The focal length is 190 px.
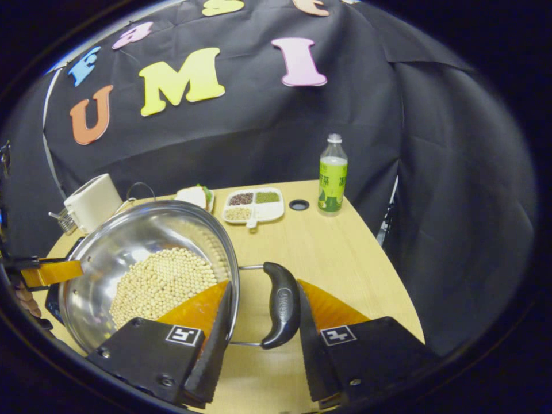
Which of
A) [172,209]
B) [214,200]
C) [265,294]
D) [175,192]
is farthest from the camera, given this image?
[175,192]

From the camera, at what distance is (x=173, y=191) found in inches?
28.42

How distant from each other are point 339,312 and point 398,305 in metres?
0.231

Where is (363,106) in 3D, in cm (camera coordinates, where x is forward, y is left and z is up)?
(55.8, -34.9, 43.9)

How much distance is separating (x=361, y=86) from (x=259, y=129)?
466mm

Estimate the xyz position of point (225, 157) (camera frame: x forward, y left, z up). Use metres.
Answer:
(0.676, 0.192, 0.220)

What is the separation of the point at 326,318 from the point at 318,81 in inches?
28.98

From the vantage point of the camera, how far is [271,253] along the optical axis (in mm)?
350

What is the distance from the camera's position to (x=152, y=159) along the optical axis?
622mm

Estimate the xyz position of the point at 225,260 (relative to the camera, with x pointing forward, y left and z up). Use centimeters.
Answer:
(15.7, 4.5, -5.5)

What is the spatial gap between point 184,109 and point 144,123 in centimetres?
18.9

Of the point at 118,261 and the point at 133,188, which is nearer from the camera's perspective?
the point at 118,261

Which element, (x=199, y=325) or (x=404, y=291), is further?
(x=404, y=291)

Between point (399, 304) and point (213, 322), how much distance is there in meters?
0.291

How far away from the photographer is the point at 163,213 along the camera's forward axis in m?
0.225

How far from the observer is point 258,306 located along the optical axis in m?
0.248

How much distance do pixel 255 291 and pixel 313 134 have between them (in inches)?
24.77

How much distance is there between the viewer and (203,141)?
24.72 inches

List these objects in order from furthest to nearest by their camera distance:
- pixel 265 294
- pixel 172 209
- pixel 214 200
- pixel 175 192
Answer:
pixel 175 192, pixel 214 200, pixel 265 294, pixel 172 209

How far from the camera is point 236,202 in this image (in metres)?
0.509

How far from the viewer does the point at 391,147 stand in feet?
2.059

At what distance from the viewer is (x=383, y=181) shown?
72.8cm
